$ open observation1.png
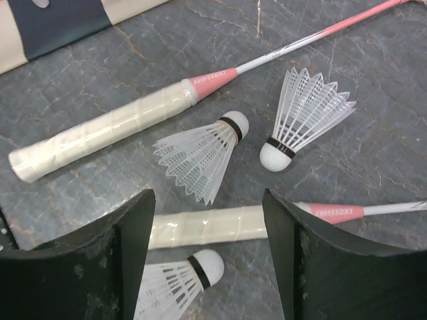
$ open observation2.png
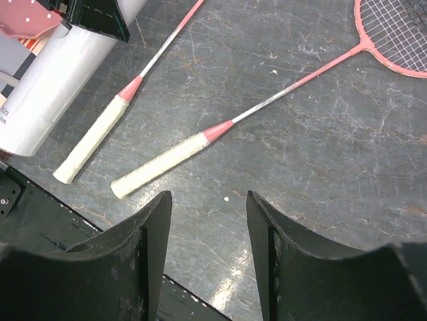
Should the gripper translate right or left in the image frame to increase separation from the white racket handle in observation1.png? Right
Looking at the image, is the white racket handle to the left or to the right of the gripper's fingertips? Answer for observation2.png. Left
